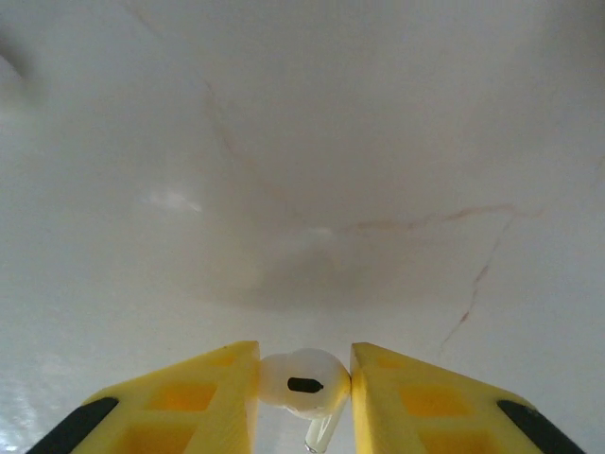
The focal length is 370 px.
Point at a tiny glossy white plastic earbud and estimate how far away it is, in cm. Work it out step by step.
Location: (301, 381)
Edges: (288, 410), (339, 361)
Apparent size = √((339 − 288)² + (410 − 361)²) = 71 px
Physical size ≈ 1.6 cm
Distance from the camera = focal length × physical size ÷ apparent size = 370 × 1.6 ÷ 71 = 8.3 cm
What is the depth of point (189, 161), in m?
0.081
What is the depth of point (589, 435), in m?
0.133
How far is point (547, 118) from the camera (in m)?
0.075
